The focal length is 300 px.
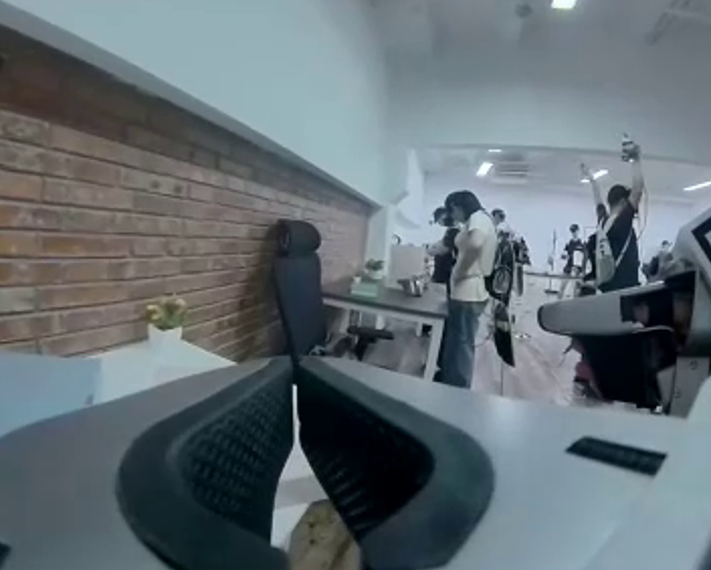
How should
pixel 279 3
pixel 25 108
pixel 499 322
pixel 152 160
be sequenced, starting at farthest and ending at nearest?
pixel 499 322 → pixel 279 3 → pixel 152 160 → pixel 25 108

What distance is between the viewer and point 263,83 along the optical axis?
2.693 feet

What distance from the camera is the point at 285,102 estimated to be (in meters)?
0.975

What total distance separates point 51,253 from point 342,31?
1.822 m

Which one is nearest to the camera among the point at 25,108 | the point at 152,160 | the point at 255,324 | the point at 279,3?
the point at 25,108

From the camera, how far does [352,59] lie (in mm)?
1630

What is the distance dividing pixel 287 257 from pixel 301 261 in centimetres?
13.9

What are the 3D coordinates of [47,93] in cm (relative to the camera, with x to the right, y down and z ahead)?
(-60.6, -35.2, 33.0)

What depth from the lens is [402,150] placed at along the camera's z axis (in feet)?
9.714

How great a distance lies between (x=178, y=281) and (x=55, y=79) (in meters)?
0.646

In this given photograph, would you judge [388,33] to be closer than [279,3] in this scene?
No

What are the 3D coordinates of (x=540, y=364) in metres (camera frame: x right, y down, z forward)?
(1.906, 0.875, 3.103)

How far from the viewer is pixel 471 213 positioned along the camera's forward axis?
6.387ft

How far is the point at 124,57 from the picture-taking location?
1.209ft

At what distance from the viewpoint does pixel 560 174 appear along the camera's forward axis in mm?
4839

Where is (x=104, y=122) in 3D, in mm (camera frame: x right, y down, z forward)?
(-569, -351, 476)

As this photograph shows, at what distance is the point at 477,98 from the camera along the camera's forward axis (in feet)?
8.828

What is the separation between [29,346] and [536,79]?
391.8 centimetres

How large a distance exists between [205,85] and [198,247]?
0.509m

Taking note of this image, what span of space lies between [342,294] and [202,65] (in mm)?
1452

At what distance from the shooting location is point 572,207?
4.905 metres

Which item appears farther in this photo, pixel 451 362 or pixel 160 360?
pixel 451 362

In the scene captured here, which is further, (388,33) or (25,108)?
(388,33)
